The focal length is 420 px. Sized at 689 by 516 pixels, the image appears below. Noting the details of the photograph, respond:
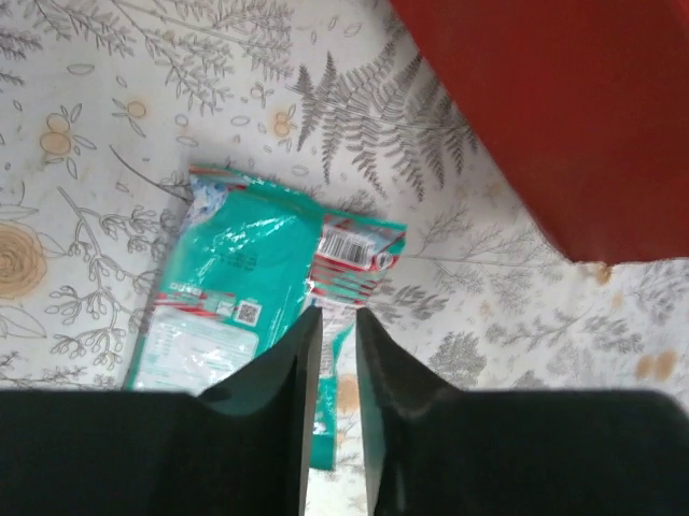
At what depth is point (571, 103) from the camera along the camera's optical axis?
0.568 ft

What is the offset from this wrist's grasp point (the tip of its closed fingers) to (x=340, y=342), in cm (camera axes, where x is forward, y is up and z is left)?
(13.9, -3.6, 0.0)

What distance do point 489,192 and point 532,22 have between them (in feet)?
0.544

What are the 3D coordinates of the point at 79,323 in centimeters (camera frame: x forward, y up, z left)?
(22.7, -3.3, 14.7)

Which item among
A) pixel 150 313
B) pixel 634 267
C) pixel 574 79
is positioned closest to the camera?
pixel 574 79

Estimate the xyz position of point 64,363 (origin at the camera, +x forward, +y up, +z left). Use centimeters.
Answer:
(22.8, -5.5, 15.6)

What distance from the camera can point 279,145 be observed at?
251mm

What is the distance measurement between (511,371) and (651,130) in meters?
0.265

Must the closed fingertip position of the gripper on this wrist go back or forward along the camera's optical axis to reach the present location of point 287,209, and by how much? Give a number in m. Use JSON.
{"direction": "forward", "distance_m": 0.087}

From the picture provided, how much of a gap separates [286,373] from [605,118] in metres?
0.162

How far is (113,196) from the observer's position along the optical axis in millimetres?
222

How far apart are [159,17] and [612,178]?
23.2cm

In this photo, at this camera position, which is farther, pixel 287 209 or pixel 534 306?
pixel 534 306

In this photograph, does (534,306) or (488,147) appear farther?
(534,306)

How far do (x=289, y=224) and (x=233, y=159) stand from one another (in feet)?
0.168

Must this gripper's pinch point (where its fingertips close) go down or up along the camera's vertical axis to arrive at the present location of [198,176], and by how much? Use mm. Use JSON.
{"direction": "up", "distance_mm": 66}

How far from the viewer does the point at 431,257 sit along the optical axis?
0.311 m

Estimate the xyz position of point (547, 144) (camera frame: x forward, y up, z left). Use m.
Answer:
(0.197, 0.057, -0.095)

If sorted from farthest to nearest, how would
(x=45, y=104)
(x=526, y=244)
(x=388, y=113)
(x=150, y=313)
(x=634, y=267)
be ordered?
(x=634, y=267) → (x=526, y=244) → (x=388, y=113) → (x=150, y=313) → (x=45, y=104)

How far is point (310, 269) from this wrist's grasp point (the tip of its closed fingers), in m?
0.095

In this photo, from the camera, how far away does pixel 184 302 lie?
0.753 ft

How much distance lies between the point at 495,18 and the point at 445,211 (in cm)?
14.7

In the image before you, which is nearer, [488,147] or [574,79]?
[574,79]

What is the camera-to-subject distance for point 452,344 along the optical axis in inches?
13.29

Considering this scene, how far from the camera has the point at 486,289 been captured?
34.0 cm

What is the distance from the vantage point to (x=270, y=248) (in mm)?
234

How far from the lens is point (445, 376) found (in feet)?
1.119
